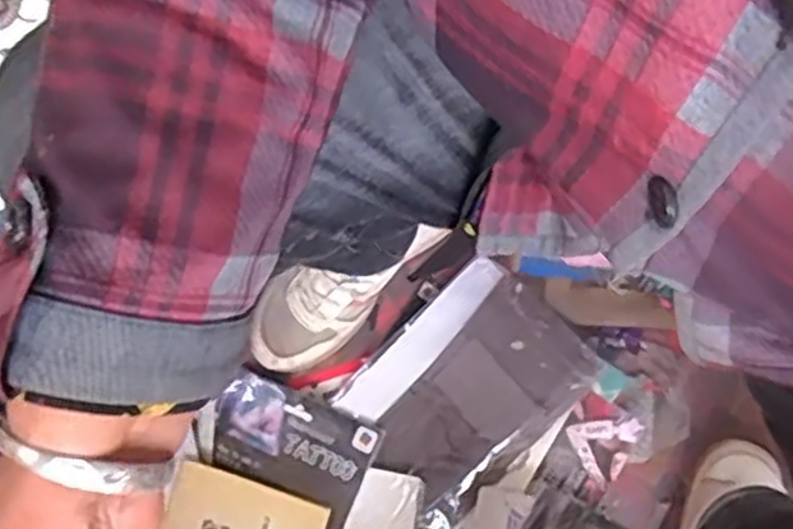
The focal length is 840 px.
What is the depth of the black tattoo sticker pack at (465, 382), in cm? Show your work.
Endpoints: (378, 468), (546, 302)
Real size ≈ 21.0 cm
Size in pixels = √((546 − 378)² + (468 − 302)²) = 236 px
Depth = focal length × real size / size in pixels = 840 × 21.0 / 236 = 74.7 cm
